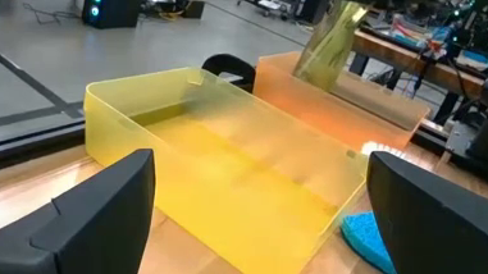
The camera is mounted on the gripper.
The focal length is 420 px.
To place a caption next to the blue sponge inside the gap between the blue sponge and the gripper, should it sit to the left or right of the blue sponge?
=> left
If the gripper must move away from the blue sponge, should it shift left or right in this view?
=> left
